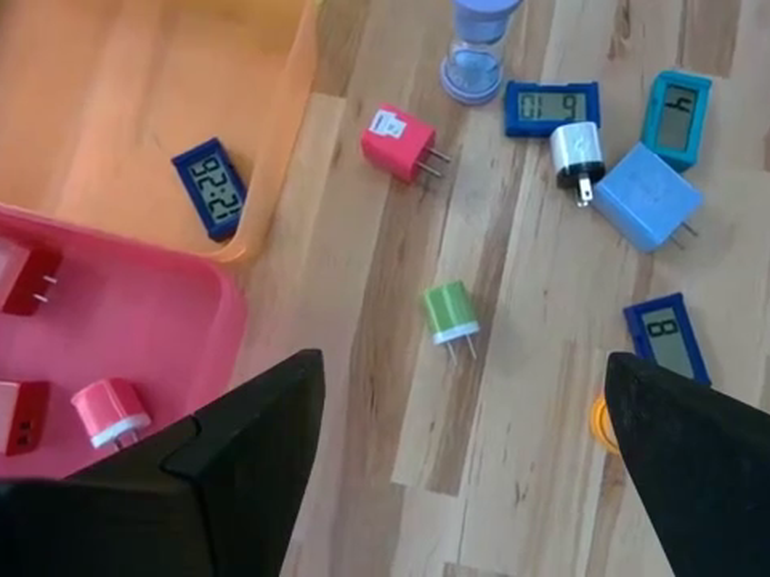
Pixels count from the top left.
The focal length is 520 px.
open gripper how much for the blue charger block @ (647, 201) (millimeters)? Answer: That'd be about 55 millimeters.
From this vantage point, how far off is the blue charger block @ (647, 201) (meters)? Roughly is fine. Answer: Approximately 0.33 meters.
